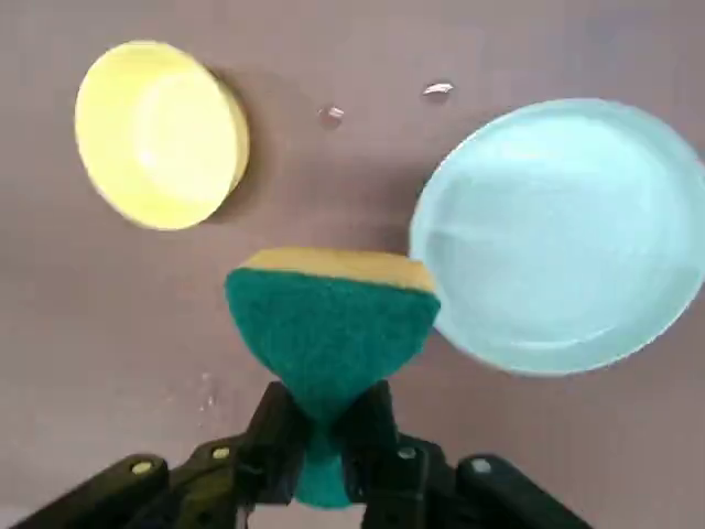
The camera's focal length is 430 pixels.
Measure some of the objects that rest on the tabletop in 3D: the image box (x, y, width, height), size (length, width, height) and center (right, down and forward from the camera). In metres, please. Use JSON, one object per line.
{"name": "yellow cup", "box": [75, 41, 174, 188], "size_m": [0.116, 0.113, 0.045], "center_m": [-0.126, -0.088, 0.303]}

